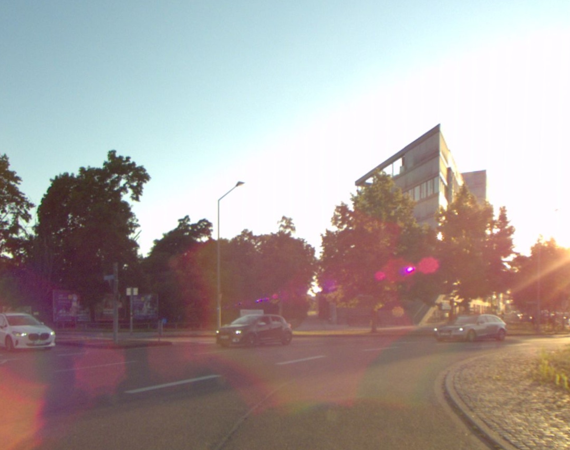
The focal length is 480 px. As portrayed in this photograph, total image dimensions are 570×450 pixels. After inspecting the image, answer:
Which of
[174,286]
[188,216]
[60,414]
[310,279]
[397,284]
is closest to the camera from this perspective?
[60,414]

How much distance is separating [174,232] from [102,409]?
212 ft

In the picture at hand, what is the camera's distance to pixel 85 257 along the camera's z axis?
4182cm

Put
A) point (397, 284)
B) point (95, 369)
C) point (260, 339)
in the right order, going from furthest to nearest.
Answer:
point (397, 284) > point (260, 339) > point (95, 369)

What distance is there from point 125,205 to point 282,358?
28.2m

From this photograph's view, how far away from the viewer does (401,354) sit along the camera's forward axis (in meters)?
17.9

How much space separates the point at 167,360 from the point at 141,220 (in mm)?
48561

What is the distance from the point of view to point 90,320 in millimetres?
39642

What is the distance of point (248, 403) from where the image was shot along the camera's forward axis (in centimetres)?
811

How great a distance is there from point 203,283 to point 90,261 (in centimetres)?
1330

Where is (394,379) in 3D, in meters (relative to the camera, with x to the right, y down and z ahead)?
(2.47, 3.58, 11.21)

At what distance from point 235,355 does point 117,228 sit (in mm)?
30136

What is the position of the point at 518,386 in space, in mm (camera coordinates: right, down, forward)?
(4492, 3211, 9930)

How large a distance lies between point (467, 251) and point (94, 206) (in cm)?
3089

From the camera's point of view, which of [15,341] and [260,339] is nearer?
[15,341]

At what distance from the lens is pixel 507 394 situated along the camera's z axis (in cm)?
908

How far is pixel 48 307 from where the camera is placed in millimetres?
37667

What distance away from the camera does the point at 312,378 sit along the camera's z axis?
11.2m

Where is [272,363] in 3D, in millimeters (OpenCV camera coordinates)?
(-416, 4253, 14536)

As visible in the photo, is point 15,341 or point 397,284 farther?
point 397,284

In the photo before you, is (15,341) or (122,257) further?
(122,257)

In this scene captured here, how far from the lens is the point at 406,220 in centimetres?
4178

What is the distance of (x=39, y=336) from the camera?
17065mm
